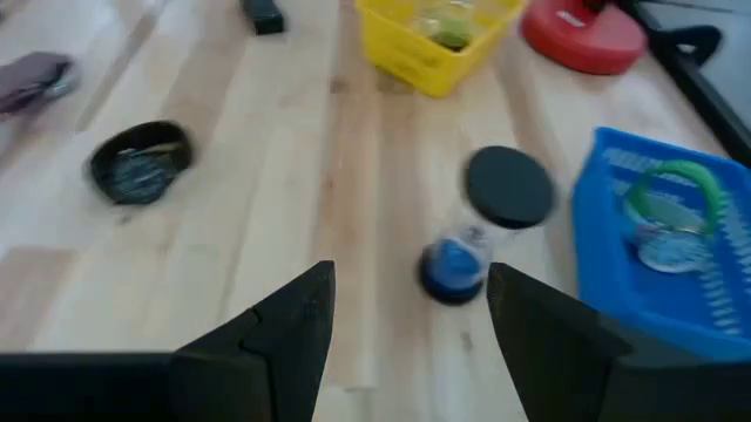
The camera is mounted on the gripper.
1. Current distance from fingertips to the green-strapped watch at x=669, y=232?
About 24.4 centimeters.
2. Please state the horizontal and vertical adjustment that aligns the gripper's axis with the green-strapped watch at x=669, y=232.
Right by 19.1 centimeters, down by 4.8 centimeters.
